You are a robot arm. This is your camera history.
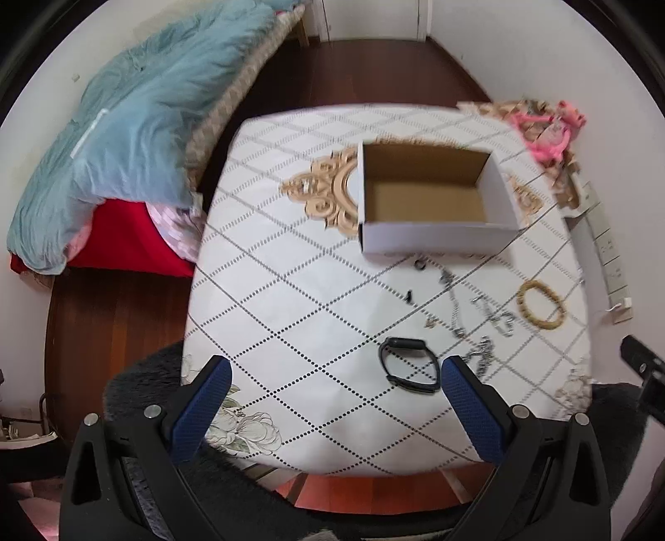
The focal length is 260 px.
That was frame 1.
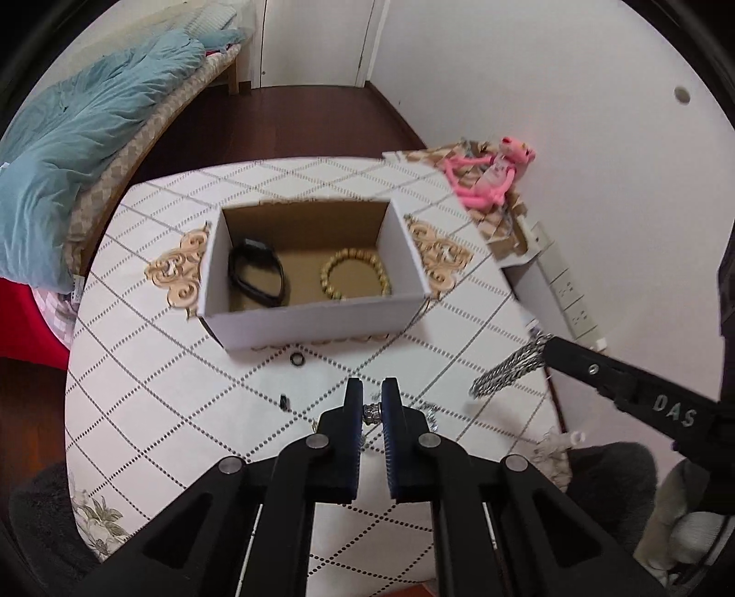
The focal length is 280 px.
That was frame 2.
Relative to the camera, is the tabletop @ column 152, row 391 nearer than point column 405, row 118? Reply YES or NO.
YES
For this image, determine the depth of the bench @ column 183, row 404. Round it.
0.20 m
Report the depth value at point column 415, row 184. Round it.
0.41 m
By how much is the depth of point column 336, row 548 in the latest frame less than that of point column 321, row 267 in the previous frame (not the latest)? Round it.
0.13 m
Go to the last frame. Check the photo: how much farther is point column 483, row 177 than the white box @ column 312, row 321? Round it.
0.53 m
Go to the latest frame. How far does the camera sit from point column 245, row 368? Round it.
0.23 m
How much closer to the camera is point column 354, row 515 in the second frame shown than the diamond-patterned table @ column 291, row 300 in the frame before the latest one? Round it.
0.10 m
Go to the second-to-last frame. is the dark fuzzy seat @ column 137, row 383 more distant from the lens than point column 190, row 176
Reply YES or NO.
NO
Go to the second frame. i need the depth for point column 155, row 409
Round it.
0.19 m
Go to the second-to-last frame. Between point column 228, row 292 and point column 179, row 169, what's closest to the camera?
Point column 228, row 292
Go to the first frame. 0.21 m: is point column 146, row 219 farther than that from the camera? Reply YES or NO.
YES
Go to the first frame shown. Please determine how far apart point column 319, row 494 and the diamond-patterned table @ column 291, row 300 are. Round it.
0.64 m
